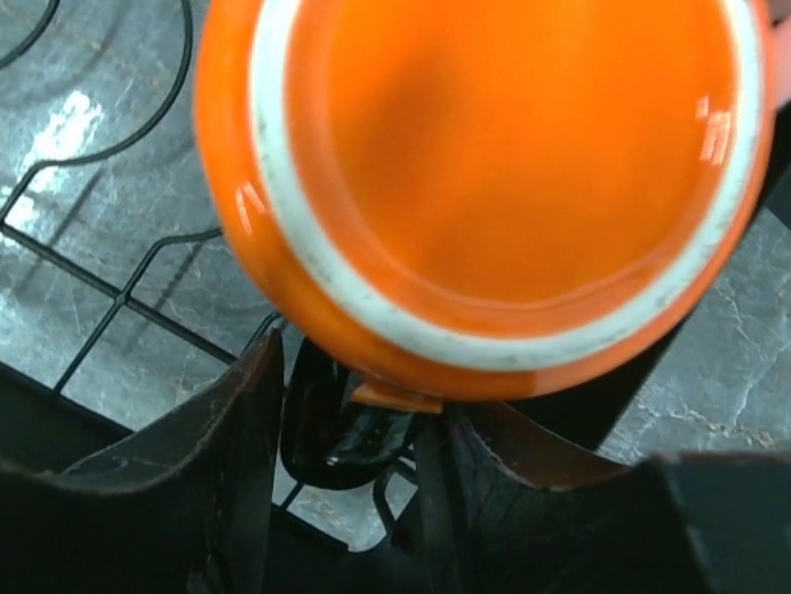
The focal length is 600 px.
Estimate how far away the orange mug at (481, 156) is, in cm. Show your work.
Real size ≈ 8.0 cm
Edges: (202, 156), (767, 156)
Size in pixels = 767 − 202 = 565 px
Distance = focal length × real size / size in pixels = 600 × 8.0 / 565 = 8.5 cm
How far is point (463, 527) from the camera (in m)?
0.080
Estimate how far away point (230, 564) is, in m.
0.083
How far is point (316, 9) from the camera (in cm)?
7.6
